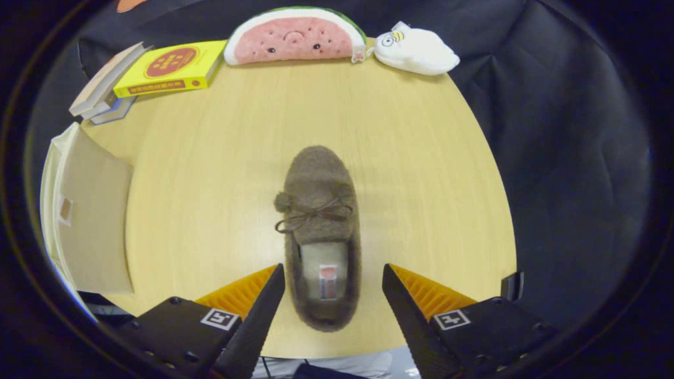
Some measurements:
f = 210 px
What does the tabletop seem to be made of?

Light wood or wood laminate

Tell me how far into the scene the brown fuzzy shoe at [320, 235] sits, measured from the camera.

around 0.204 meters

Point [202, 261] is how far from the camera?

around 0.225 meters

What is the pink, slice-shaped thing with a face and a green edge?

A plush watermelon slice

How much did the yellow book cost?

I can't tell the book's price from the photo.

